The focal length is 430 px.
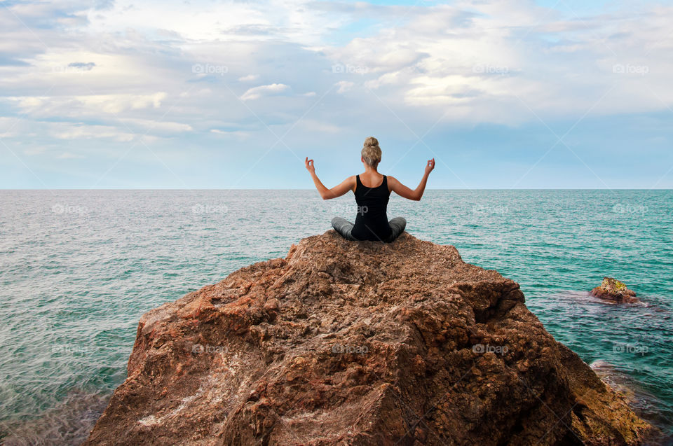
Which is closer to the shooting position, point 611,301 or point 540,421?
point 540,421

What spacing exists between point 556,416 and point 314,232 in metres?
38.8

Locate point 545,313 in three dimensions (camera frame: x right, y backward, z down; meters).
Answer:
(8.14, -16.59, 3.53)

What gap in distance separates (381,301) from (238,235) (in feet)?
119

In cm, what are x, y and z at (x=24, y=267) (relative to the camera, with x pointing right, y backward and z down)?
(-1896, -2586, 269)

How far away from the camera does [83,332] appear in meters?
15.1

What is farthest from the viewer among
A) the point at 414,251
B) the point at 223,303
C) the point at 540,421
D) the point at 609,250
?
the point at 609,250

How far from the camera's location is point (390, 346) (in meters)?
5.25

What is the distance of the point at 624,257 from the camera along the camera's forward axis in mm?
29438

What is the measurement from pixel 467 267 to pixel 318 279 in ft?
9.64

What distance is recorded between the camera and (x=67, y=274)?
2397cm

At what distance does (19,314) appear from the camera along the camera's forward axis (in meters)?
17.0

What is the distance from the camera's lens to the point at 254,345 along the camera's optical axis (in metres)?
6.32

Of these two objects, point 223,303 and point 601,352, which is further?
point 601,352

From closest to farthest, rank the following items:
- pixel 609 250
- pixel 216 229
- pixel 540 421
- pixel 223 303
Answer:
pixel 540 421, pixel 223 303, pixel 609 250, pixel 216 229

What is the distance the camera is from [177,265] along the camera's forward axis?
26672 millimetres

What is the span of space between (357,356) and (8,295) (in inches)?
831

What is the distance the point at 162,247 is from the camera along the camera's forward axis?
34.3m

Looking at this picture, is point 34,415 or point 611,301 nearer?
point 34,415

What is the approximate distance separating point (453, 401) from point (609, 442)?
413 cm

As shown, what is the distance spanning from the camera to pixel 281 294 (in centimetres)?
726

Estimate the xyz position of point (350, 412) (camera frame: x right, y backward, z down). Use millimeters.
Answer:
(151, -4707, 2096)

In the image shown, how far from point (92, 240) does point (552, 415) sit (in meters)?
41.4
